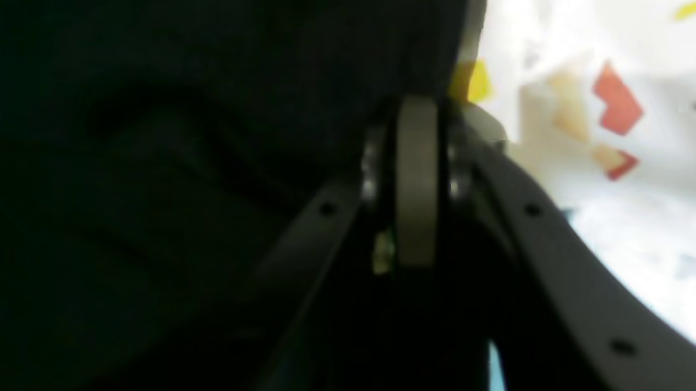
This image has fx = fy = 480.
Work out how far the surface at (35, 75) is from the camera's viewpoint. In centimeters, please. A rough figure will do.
15 centimeters or so.
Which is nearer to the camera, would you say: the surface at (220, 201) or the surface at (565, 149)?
The nearer one is the surface at (565, 149).
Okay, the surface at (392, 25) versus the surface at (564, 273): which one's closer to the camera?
It's the surface at (564, 273).
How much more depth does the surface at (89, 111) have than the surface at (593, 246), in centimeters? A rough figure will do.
Depth difference is 4 centimeters.
